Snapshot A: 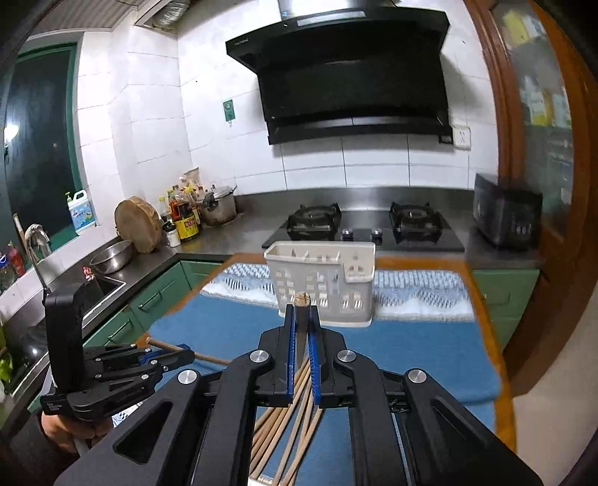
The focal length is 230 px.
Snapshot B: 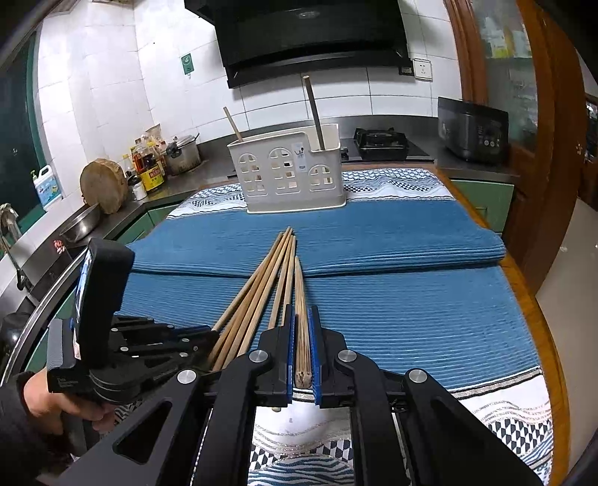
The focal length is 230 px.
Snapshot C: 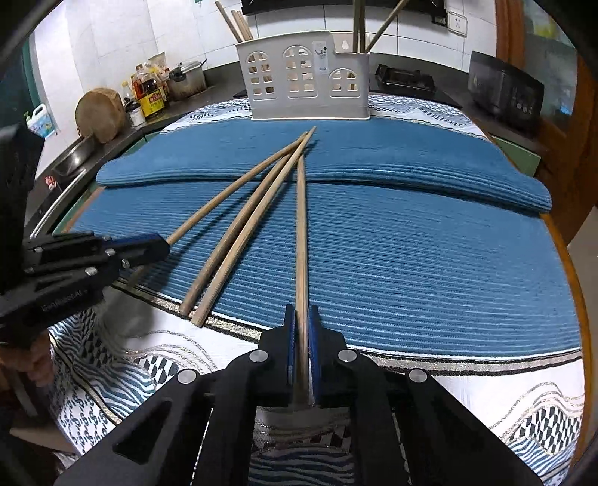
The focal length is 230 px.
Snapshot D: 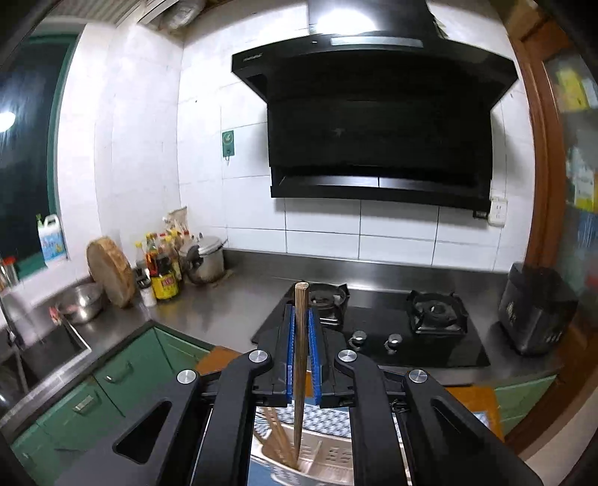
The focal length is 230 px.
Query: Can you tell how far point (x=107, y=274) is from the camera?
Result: roughly 29 in
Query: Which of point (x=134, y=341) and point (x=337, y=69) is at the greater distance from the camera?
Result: point (x=134, y=341)
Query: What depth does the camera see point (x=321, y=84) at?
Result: roughly 24 in
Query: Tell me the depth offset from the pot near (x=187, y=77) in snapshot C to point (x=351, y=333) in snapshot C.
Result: roughly -26 in
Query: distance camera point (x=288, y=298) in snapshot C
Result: roughly 5 in
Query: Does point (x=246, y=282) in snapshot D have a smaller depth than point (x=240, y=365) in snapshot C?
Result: no
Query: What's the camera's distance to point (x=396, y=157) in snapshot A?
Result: roughly 38 in
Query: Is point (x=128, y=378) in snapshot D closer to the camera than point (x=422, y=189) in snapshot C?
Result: no
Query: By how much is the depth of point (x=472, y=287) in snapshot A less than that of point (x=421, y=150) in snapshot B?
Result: 12 in
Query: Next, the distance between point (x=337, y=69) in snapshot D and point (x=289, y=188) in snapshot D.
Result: roughly 20 in
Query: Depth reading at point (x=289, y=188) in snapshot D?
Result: roughly 36 in
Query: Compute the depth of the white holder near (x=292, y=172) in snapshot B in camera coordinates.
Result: roughly 15 in
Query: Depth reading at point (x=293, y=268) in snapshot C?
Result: roughly 6 in
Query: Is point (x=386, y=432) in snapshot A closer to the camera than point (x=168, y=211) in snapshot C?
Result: yes
